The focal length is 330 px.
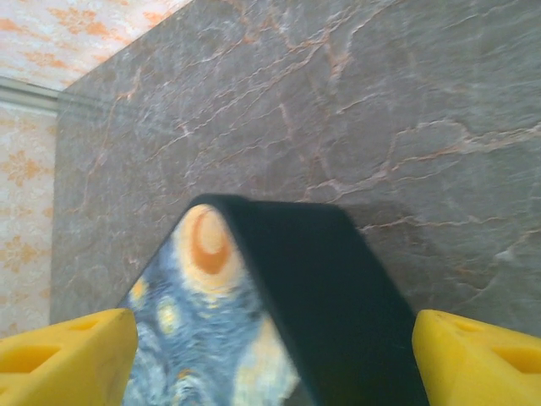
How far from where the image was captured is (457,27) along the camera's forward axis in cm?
12.7

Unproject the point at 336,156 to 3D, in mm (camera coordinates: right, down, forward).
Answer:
(31, -22, 164)

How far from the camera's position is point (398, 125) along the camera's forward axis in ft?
0.467

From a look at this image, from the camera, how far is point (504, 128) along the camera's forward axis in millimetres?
116

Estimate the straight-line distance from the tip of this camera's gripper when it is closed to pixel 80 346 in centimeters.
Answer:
4.8

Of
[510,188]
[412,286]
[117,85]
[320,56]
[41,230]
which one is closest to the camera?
[510,188]

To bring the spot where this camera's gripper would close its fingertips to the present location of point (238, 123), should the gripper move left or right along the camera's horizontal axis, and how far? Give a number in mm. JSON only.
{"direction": "left", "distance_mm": 23}

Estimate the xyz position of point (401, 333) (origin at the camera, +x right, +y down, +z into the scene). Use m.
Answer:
(0.048, 0.050, 0.122)

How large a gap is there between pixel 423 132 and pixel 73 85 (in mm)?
494

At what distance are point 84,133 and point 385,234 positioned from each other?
16.43 inches

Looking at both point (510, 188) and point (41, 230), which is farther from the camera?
point (41, 230)

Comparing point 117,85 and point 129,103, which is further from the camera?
point 117,85

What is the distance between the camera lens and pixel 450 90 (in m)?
0.128

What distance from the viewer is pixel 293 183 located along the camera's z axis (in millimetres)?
181

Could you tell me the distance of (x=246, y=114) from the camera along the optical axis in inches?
8.24

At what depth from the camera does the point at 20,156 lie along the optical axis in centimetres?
53.8

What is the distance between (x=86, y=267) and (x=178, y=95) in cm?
26.5

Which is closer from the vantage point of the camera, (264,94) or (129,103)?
(264,94)

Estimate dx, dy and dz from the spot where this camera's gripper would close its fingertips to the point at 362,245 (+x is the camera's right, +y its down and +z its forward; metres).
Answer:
(0.039, -0.015, 0.054)

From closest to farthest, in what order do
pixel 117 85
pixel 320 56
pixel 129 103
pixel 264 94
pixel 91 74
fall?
1. pixel 320 56
2. pixel 264 94
3. pixel 129 103
4. pixel 117 85
5. pixel 91 74

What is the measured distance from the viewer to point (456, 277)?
0.411ft

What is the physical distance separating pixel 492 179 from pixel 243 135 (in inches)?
5.50

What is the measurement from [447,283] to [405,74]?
88 mm

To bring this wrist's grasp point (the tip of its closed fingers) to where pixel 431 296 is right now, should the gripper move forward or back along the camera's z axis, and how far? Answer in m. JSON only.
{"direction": "forward", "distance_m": 0.038}

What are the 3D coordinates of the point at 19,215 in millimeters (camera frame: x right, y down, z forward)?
(-419, 25, 538)

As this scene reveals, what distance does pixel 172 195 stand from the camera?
0.268 meters

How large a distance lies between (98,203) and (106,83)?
0.139m
